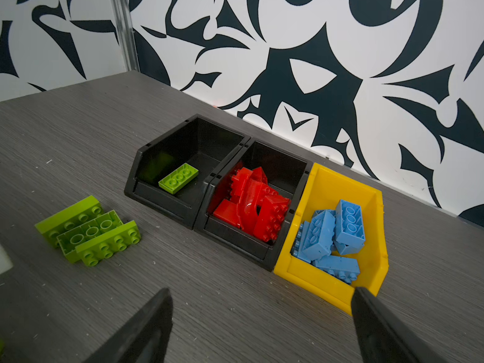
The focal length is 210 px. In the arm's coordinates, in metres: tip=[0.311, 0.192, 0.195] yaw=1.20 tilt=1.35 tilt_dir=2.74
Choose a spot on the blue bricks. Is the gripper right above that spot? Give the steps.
Blue bricks: at (330, 235)
Spot straight below the gripper: below the picture
Offset right in the picture ≈ 0.099 m
Offset up in the picture ≈ 0.127 m
Picture right, in the arm's axes = (cos(yaw), sin(yaw)) = (cos(1.20), sin(1.20)) = (0.362, 0.932)
Picture up, in the arm's axes = (-sin(yaw), cos(yaw)) = (-0.932, 0.362)
Move = offset right · picture right + offset up · picture up = 0.099 · (0.362, 0.932) + 0.127 · (-0.932, 0.362) = (-0.083, 0.138) m
Goal = tip + move = (0.311, 0.192) + (-0.083, 0.138) = (0.228, 0.330) m
Length of the move = √((-0.083)² + 0.138²) = 0.161 m
Lined up (within 0.02 m)? 0.161 ≥ 0.02, so no
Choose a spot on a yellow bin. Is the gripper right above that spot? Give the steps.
Yellow bin: at (321, 287)
Spot straight below the gripper: below the picture
Offset right in the picture ≈ 0.086 m
Offset up in the picture ≈ 0.077 m
Picture right, in the arm's axes = (cos(yaw), sin(yaw)) = (cos(1.20), sin(1.20)) = (0.362, 0.932)
Picture up, in the arm's axes = (-sin(yaw), cos(yaw)) = (-0.932, 0.362)
Move = offset right · picture right + offset up · picture up = 0.086 · (0.362, 0.932) + 0.077 · (-0.932, 0.362) = (-0.041, 0.108) m
Goal = tip + move = (0.311, 0.192) + (-0.041, 0.108) = (0.270, 0.300) m
Length of the move = √((-0.041)² + 0.108²) = 0.116 m
Lined up (within 0.02 m)? 0.116 ≥ 0.02, so no
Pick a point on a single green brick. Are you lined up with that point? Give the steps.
Single green brick: at (177, 177)
Spot straight below the gripper: below the picture
Offset right in the picture ≈ -0.142 m
Offset up in the picture ≈ 0.243 m
Picture right, in the arm's axes = (cos(yaw), sin(yaw)) = (cos(1.20), sin(1.20)) = (0.362, 0.932)
Picture up, in the arm's axes = (-sin(yaw), cos(yaw)) = (-0.932, 0.362)
Move = offset right · picture right + offset up · picture up = -0.142 · (0.362, 0.932) + 0.243 · (-0.932, 0.362) = (-0.278, -0.044) m
Goal = tip + move = (0.311, 0.192) + (-0.278, -0.044) = (0.033, 0.148) m
Length of the move = √((-0.278)² + (-0.044)²) = 0.281 m
Lined up (within 0.02 m)? 0.281 ≥ 0.02, so no
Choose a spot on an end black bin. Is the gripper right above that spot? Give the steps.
End black bin: at (134, 181)
Spot straight below the gripper: below the picture
Offset right in the picture ≈ -0.184 m
Offset up in the picture ≈ 0.191 m
Picture right, in the arm's axes = (cos(yaw), sin(yaw)) = (cos(1.20), sin(1.20)) = (0.362, 0.932)
Picture up, in the arm's axes = (-sin(yaw), cos(yaw)) = (-0.932, 0.362)
Move = offset right · picture right + offset up · picture up = -0.184 · (0.362, 0.932) + 0.191 · (-0.932, 0.362) = (-0.245, -0.102) m
Goal = tip + move = (0.311, 0.192) + (-0.245, -0.102) = (0.066, 0.090) m
Length of the move = √((-0.245)² + (-0.102)²) = 0.265 m
Lined up (within 0.02 m)? 0.265 ≥ 0.02, so no
